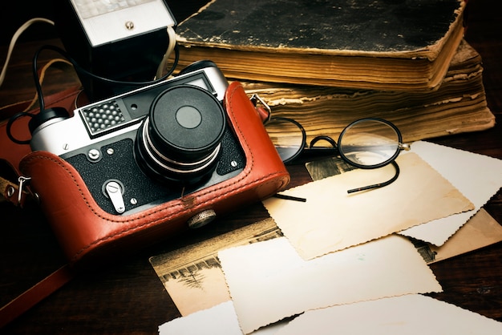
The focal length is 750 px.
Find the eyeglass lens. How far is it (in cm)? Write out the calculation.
Pixel: (370, 143)
Edge pixels: (338, 146), (400, 140)
Span in the image = √((400 - 338)² + (146 - 140)²) = 62 px
Actual span ≈ 4.4 cm
Distance = focal length · actual span / span in the image = 750 · 4.4 / 62 = 53.2 cm
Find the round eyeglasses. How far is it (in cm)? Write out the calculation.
Pixel: (348, 144)
Edge pixels: (268, 133), (407, 149)
Span in the image = √((407 - 268)² + (149 - 133)²) = 140 px
Actual span ≈ 10.1 cm
Distance = focal length · actual span / span in the image = 750 · 10.1 / 140 = 54.1 cm
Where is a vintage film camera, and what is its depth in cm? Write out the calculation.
Pixel: (150, 162)
Edge pixels: (37, 191), (265, 131)
Span in the image = √((265 - 37)² + (191 - 131)²) = 236 px
Actual span ≈ 14.1 cm
Distance = focal length · actual span / span in the image = 750 · 14.1 / 236 = 44.8 cm
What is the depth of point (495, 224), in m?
0.482
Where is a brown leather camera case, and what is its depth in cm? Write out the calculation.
Pixel: (163, 217)
Edge pixels: (50, 222), (279, 157)
Span in the image = √((279 - 50)² + (222 - 157)²) = 238 px
Actual span ≈ 14.1 cm
Distance = focal length · actual span / span in the image = 750 · 14.1 / 238 = 44.4 cm
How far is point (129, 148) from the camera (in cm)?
45.7
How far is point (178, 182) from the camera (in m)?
0.450
